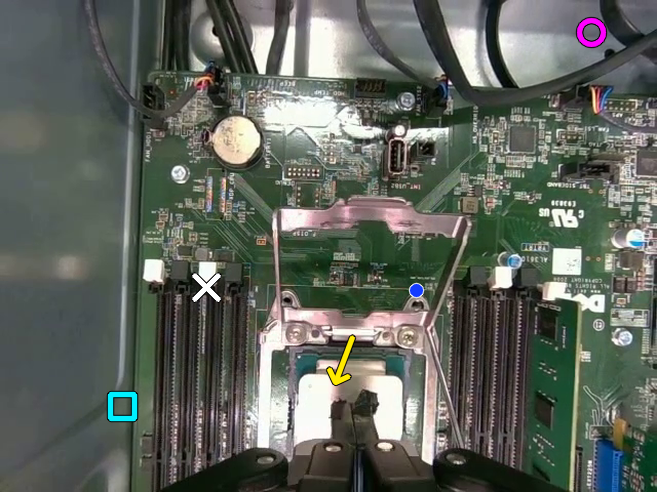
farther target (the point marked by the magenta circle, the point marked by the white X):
The point marked by the magenta circle
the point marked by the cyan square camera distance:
16.6cm
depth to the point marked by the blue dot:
17.7cm
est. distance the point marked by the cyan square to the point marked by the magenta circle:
27.2cm
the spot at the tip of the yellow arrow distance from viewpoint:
16.8cm
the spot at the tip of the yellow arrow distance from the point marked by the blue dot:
5.2cm
